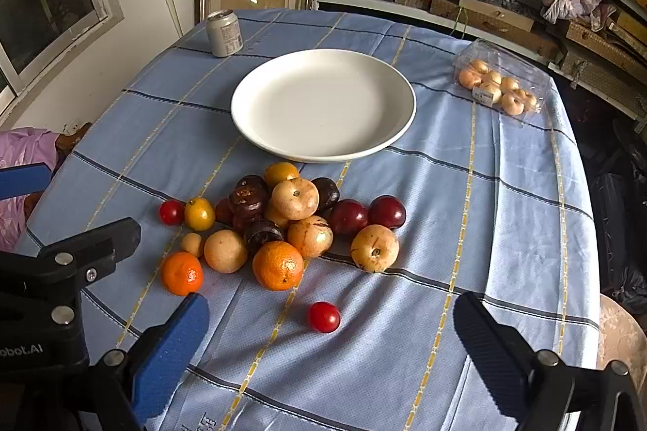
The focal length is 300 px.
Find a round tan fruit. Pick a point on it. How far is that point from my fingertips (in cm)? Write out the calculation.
Where the fingertips would meet: pixel (332, 294), depth ≈ 12.9 cm
Round tan fruit: pixel (376, 246), depth ≈ 27.3 cm
Forward = object depth − fingertip depth = 27.3 − 12.9 = 14.4 cm
Right of the fingertips ≈ 4.2 cm
Down from the fingertips ≈ -0.5 cm
Straight-line distance = √(forward² + right² + down²) = √(14.4² + 4.2² + (-0.5)²) = 15.0 cm
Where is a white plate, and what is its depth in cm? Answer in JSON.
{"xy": [317, 104], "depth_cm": 41.5}
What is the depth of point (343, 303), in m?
0.279
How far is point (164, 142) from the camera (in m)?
0.393
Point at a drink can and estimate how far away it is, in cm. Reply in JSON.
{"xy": [223, 27], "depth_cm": 45.2}
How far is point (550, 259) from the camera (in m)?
0.291
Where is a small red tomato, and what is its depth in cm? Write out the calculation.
Location: (323, 314)
Opposite edges: (307, 317), (340, 317)
Size in the image = 340 − 307 = 33 px
Real size ≈ 2.9 cm
Depth = focal length × real size ÷ size in the image = 300 × 2.9 ÷ 33 = 26.4 cm
